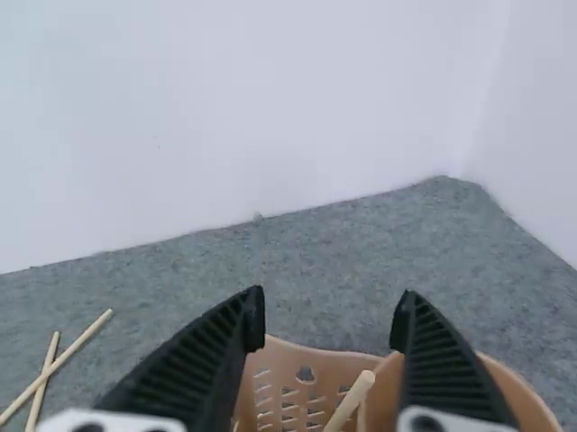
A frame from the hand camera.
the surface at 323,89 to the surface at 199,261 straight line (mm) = 236
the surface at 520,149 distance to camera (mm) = 521
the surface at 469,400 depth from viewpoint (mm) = 79
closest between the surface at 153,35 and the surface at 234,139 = surface at 153,35
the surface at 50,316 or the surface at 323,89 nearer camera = surface at 50,316
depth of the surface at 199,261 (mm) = 447
